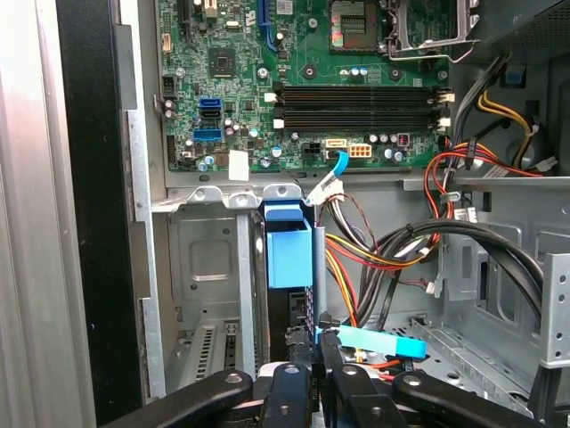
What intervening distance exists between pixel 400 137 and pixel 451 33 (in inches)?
3.88

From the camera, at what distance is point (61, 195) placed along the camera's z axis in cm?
30.3

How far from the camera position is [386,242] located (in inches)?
11.29

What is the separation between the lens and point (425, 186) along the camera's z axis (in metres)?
0.313

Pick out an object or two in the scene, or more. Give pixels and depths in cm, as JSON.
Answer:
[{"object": "disk", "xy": [289, 242], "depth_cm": 16.7}]

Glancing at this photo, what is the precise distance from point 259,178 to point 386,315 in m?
0.175

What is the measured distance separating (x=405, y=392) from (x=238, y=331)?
0.734 feet

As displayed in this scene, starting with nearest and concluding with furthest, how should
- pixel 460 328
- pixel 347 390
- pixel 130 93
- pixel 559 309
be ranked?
pixel 347 390
pixel 130 93
pixel 559 309
pixel 460 328

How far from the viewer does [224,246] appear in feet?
1.063

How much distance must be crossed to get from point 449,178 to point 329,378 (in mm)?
251

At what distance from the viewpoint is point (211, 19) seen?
0.289 metres

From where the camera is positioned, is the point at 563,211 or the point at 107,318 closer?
the point at 107,318

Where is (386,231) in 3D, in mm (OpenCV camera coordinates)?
(99, 13, 341)

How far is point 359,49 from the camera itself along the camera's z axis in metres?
0.306

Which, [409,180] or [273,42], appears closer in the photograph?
[273,42]

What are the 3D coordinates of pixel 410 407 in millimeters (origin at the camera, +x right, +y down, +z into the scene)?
(36, 54, 100)

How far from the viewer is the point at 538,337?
0.770ft

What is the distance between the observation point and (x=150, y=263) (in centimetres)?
15.1
